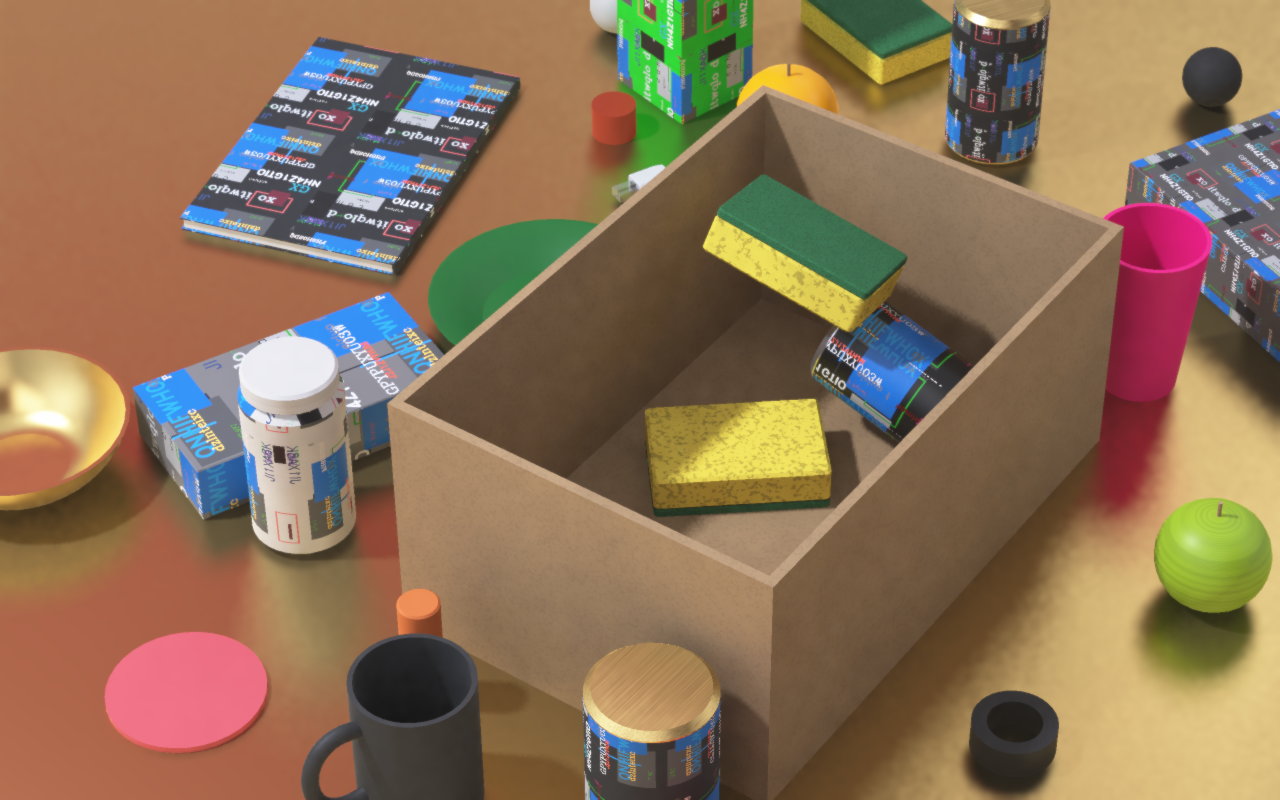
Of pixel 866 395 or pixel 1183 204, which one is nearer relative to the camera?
pixel 866 395

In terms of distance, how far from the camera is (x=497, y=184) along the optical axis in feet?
7.29

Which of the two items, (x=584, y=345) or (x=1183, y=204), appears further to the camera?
(x=1183, y=204)

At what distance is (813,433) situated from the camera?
196.6 centimetres

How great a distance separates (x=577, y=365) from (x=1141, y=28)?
2.119 ft

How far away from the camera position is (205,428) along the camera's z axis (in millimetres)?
1963

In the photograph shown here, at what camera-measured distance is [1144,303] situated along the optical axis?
197.5 centimetres

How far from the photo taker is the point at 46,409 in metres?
2.02

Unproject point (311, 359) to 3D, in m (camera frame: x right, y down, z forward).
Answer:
(-0.194, -0.024, 1.875)

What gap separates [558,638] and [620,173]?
517 millimetres

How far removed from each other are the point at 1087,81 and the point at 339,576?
2.382ft

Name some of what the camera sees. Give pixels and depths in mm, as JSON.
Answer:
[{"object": "can", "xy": [996, 79], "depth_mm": 2181}, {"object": "book", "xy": [352, 156], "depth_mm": 2230}]

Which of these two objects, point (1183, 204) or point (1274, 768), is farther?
point (1183, 204)

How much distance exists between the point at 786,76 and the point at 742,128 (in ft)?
0.70

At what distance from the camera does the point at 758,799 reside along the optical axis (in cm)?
177.6

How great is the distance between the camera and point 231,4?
7.863 feet

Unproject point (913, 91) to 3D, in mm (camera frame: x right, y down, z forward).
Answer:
(199, -224, 2303)

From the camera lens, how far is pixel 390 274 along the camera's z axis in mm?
2143
